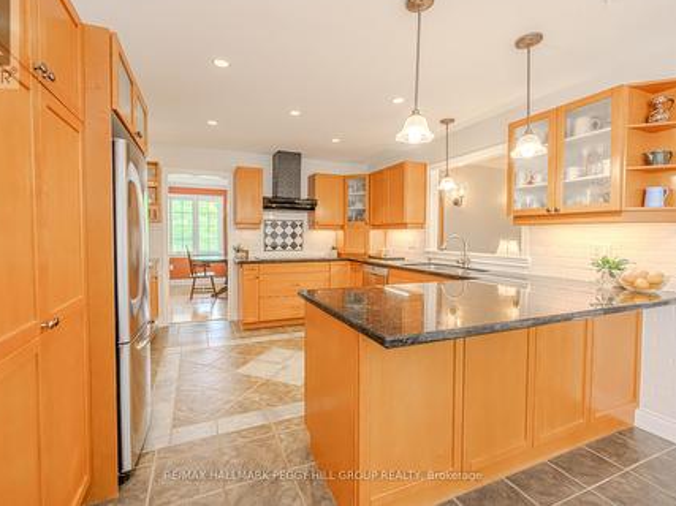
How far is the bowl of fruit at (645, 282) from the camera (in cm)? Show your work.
Endpoints: (617, 278), (666, 283)
Physical size ~ 30.0 cm
Size in pixels = sqrt((666 - 617)**2 + (283 - 278)**2) = 49 px
Focal length ~ 320 px
Depth = focal length * physical size / size in pixels = 320 * 30.0 / 49 = 195.9 cm
